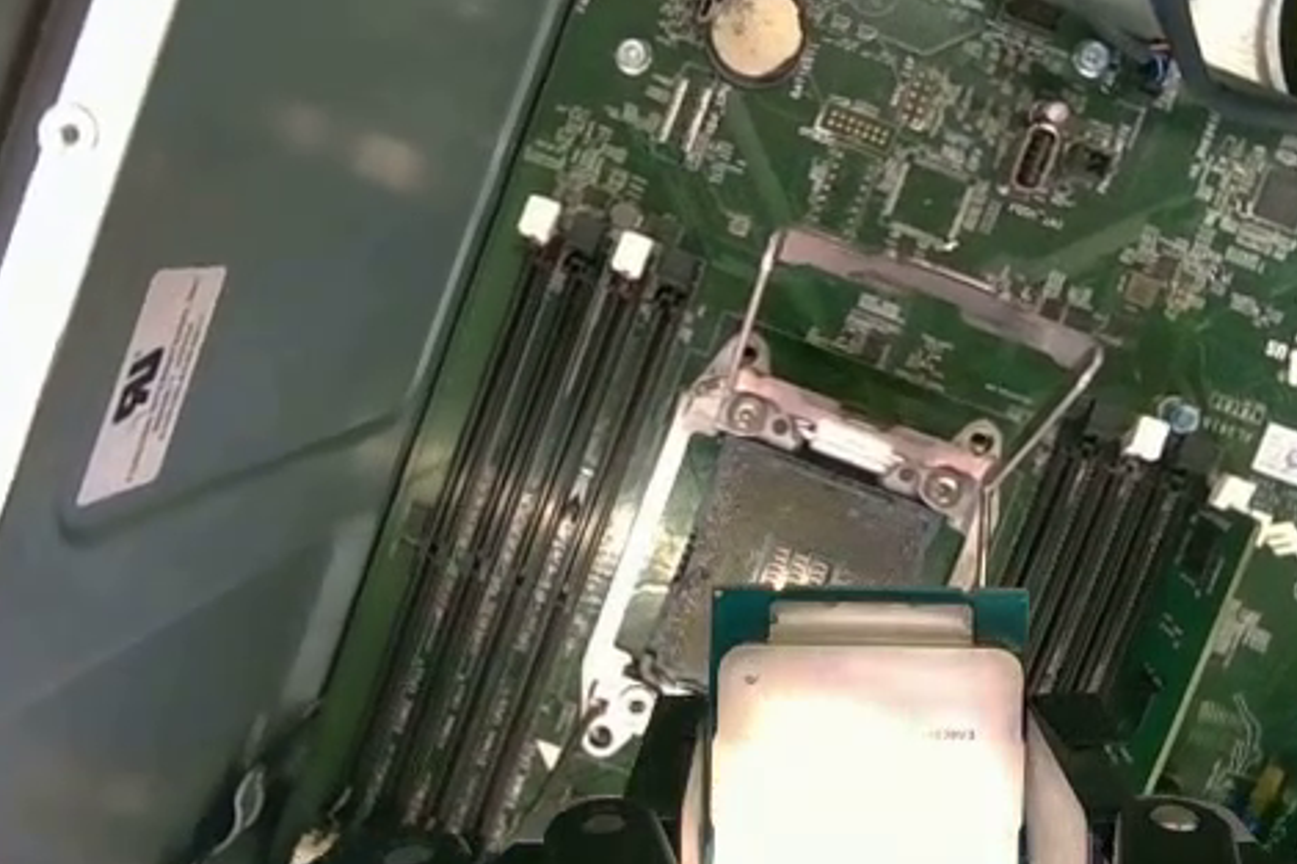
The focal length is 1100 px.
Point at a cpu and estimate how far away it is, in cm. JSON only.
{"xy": [865, 790], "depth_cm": 15.2}
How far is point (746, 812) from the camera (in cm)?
15.2
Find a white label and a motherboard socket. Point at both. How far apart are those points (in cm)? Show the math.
White label: at (172, 385), depth: about 13.9 cm
Motherboard socket: at (809, 523), depth: about 24.5 cm
Offset in the image plane: about 9.0 cm
Depth offset = 24.5 - 13.9 = 10.6 cm
Straight-line distance = sqrt(offset in the image plane^2 + depth offset^2) = sqrt(9.0^2 + 10.6^2) = 13.9 cm
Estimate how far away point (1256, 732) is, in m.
0.252
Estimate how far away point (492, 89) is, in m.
0.218
